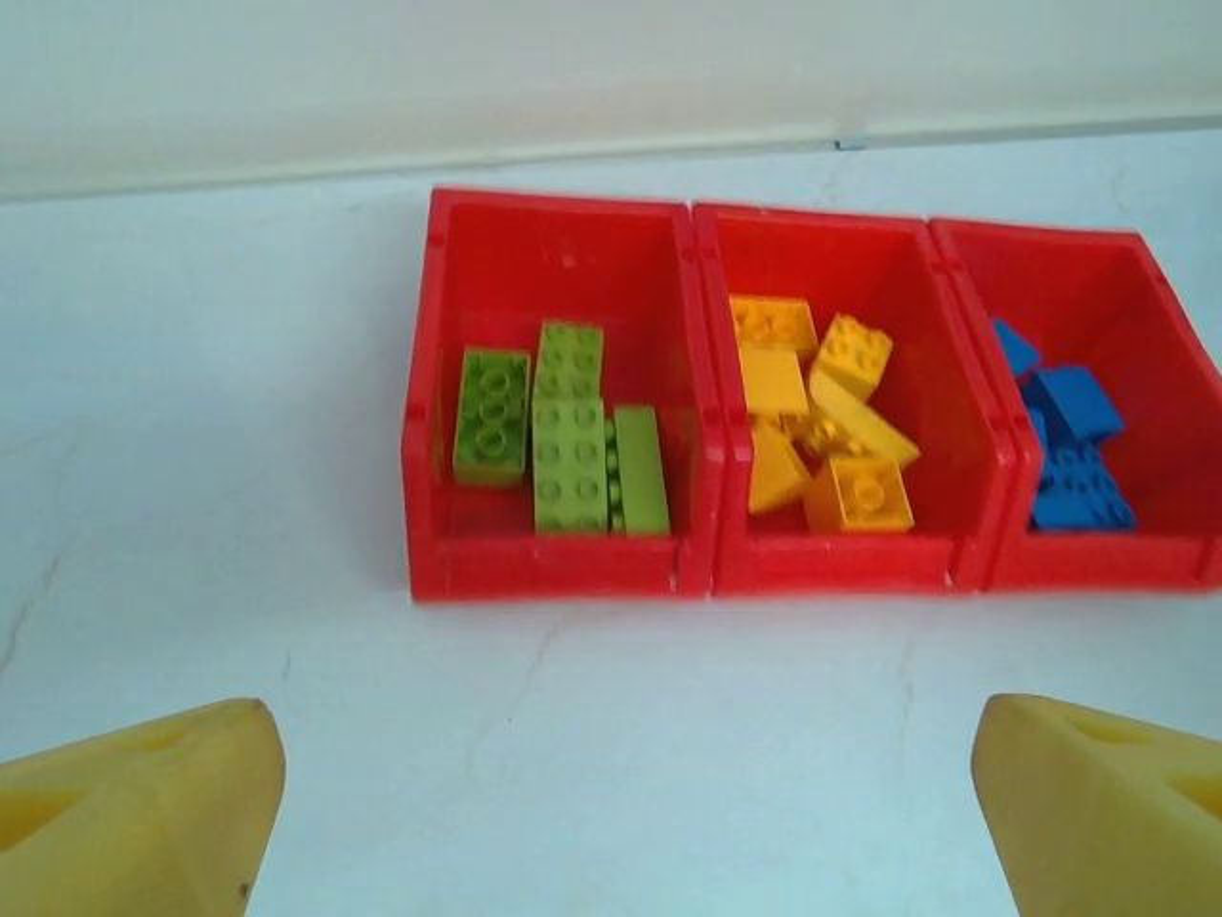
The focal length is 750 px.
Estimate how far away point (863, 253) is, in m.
0.37
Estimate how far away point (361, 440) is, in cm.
35.8
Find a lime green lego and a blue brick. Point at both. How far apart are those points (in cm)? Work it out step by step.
Lime green lego: at (489, 430), depth: about 33.7 cm
Blue brick: at (1079, 411), depth: about 37.7 cm
Difference in the image plane: about 29.2 cm
Depth difference = 37.7 - 33.7 = 4.0 cm
Straight-line distance = sqrt(difference in the image plane^2 + depth difference^2) = sqrt(29.2^2 + 4.0^2) = 29.5 cm
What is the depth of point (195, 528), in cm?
32.6
